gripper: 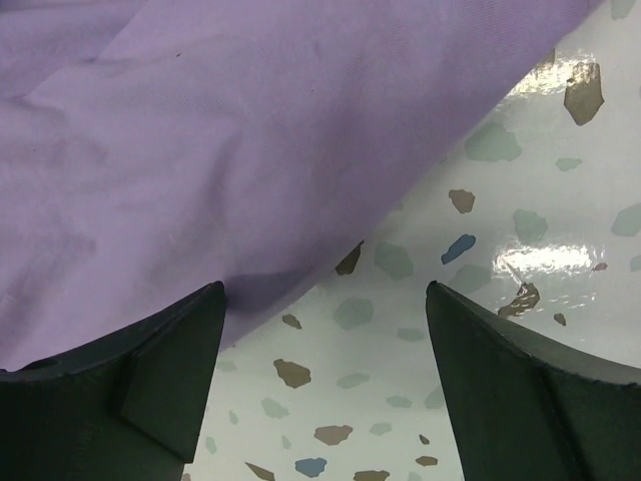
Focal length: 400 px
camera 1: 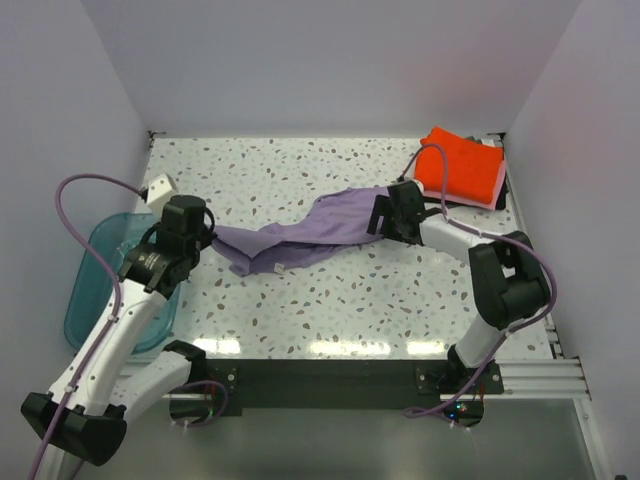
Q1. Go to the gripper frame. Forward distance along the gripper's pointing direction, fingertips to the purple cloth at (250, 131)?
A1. Around 3.4 centimeters

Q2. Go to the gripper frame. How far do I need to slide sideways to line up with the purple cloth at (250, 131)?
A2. Left: 2.5 centimeters

